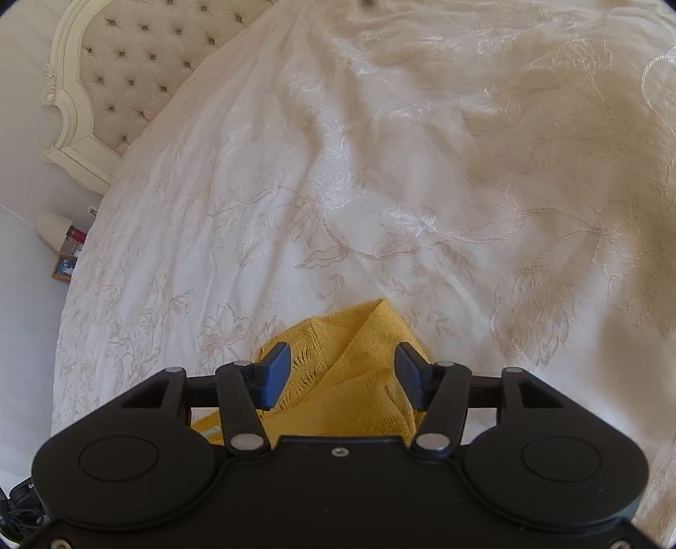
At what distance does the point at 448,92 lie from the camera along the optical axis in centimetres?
22.2

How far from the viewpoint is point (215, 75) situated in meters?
0.772

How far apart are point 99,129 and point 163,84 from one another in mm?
400

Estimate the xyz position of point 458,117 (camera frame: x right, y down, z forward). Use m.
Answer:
(0.088, -0.126, 0.206)

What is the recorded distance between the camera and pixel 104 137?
42.89 inches

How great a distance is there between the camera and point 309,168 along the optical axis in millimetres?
291

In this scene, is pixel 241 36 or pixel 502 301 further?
pixel 241 36

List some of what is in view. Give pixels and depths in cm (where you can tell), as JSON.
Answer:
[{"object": "bedspread", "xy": [380, 190], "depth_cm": 22.8}, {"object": "lamp", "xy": [53, 228]}]

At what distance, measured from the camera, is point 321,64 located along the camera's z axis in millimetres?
405

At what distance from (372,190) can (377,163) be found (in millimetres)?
28

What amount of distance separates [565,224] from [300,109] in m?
0.348

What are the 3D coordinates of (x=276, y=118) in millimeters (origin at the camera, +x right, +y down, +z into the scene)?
(-94, -234, 398)

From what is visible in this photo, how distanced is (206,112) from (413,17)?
527 mm

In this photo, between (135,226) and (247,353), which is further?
(135,226)

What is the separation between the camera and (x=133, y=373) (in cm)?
34.4

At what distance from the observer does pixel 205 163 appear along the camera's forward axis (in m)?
0.477

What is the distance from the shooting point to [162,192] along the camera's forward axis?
55.6 cm

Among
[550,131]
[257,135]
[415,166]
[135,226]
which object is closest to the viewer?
[550,131]
